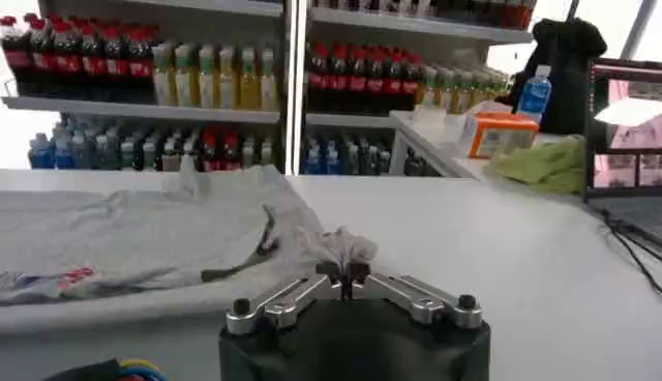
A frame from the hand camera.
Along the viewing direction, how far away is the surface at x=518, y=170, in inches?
26.2 in

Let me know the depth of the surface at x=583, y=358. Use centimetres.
29.3 cm

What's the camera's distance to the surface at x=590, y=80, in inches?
22.6 in

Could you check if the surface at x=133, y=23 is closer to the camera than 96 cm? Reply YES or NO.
NO

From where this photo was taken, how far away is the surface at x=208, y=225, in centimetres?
41.1 cm

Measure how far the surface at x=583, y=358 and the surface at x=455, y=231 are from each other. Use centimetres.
20.6 cm

